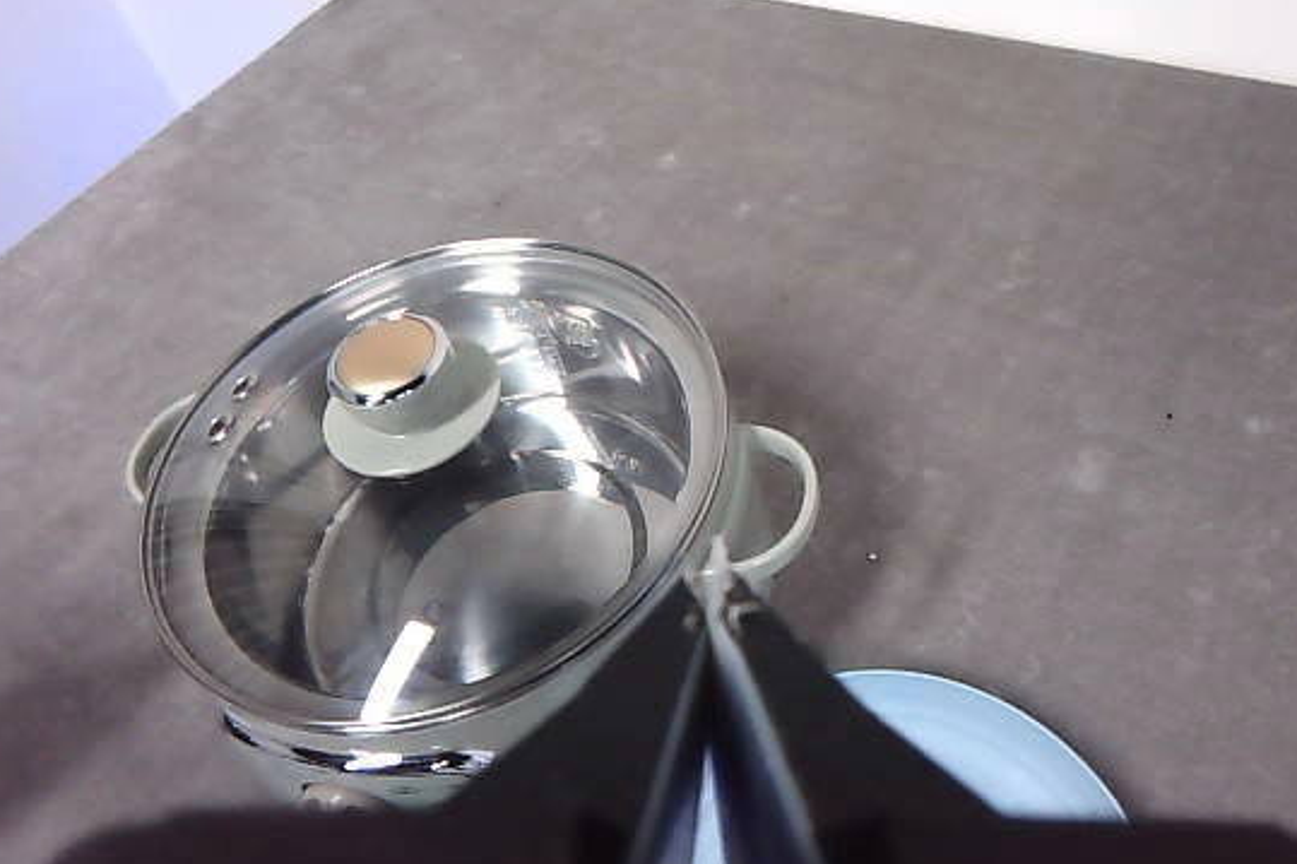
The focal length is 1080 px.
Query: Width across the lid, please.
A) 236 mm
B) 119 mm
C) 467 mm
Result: A)
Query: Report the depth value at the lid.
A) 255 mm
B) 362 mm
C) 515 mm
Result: C)
